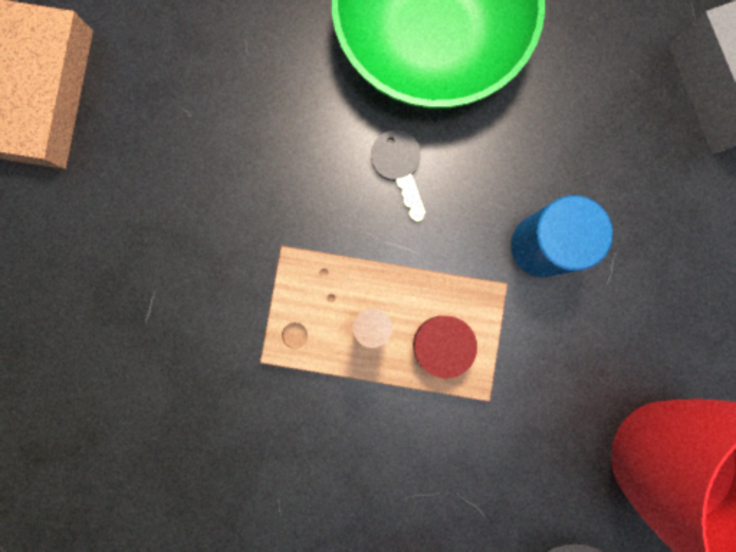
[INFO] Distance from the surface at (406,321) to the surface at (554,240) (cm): 8.1
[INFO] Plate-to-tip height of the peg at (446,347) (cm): 1.4
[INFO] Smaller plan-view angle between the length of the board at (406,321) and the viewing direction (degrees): 81
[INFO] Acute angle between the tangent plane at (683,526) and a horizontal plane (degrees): 89
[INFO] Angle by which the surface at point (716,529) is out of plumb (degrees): 10
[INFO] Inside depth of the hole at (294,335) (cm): 0.6
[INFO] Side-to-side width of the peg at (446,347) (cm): 3.0
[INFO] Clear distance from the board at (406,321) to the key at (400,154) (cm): 2.5
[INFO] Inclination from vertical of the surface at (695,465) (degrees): 1
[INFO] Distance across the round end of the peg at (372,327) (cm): 1.6
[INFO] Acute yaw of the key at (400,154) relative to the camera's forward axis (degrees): 37
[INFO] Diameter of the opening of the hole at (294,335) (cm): 1.3
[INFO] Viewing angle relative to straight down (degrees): 4
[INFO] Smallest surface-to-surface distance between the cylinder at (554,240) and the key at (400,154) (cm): 4.7
